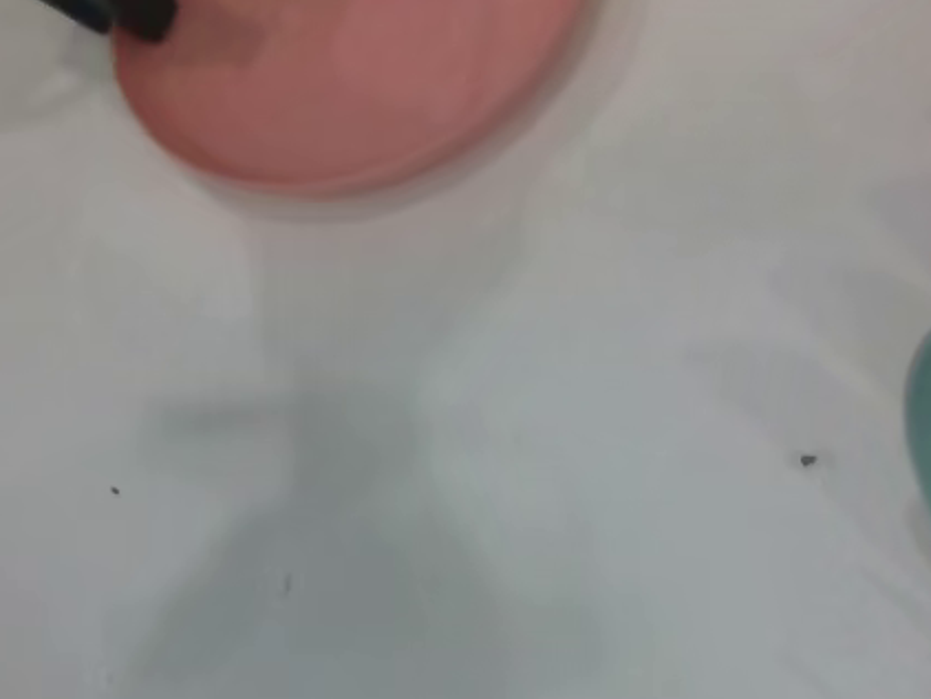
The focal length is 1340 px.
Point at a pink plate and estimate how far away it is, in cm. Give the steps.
Position in the image: (285, 91)
Opposite edges: (124, 93), (528, 93)
Span in pixels = 528 − 124 = 404 px
Actual span ≈ 17.4 cm
Distance = focal length × actual span ÷ span in pixels = 1340 × 17.4 ÷ 404 = 57.7 cm
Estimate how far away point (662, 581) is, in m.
0.440
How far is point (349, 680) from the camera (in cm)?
46.3
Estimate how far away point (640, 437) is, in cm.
45.9
